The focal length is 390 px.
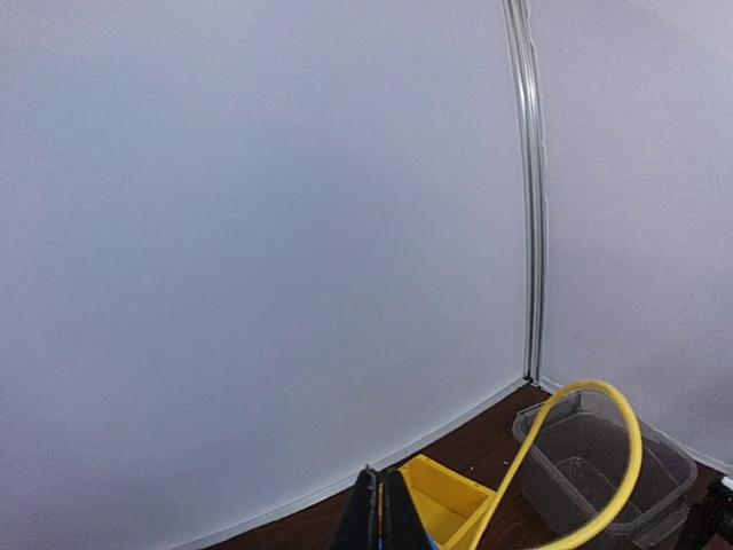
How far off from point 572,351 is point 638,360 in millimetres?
157

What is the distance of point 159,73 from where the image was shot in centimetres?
35.1

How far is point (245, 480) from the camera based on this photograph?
0.520m

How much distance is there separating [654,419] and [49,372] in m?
0.976

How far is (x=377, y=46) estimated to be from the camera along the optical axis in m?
0.485

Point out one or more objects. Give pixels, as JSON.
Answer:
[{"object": "loose strand", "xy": [586, 386]}]

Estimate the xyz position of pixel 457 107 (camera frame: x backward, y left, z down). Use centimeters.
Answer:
(-58.3, -13.5, -29.8)

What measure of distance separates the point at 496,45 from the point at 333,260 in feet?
1.670

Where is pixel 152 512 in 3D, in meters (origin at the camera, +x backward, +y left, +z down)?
(-0.444, 0.335, 0.339)

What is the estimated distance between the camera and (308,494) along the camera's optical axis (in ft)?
1.920

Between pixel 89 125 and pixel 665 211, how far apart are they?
807mm

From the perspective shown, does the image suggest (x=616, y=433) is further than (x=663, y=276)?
No

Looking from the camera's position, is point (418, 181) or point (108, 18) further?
point (418, 181)

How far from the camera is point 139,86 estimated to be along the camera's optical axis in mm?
342

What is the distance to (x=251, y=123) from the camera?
0.425 meters

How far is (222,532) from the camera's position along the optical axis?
1.642 ft

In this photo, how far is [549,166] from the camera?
26.38 inches

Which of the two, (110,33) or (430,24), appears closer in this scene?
(110,33)
